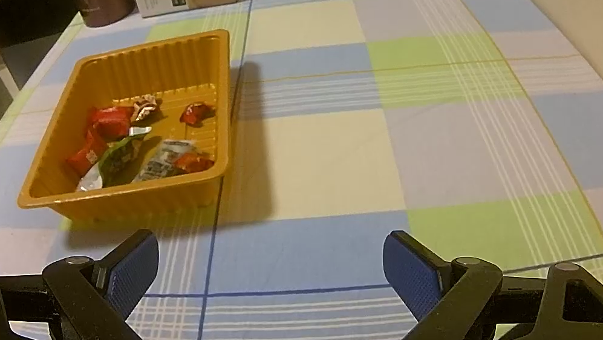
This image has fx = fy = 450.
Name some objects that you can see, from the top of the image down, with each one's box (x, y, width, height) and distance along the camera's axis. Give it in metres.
orange plastic basket: [18, 30, 213, 191], 0.588 m
small wrapped snack: [131, 94, 29, 30], 0.553 m
small wrapped snack: [180, 102, 34, 25], 0.525 m
small wrapped snack: [88, 105, 45, 37], 0.519 m
small wrapped snack: [77, 127, 74, 64], 0.473 m
small wrapped snack: [66, 128, 42, 49], 0.461 m
small wrapped snack: [132, 139, 63, 43], 0.453 m
small wrapped snack: [175, 152, 40, 21], 0.442 m

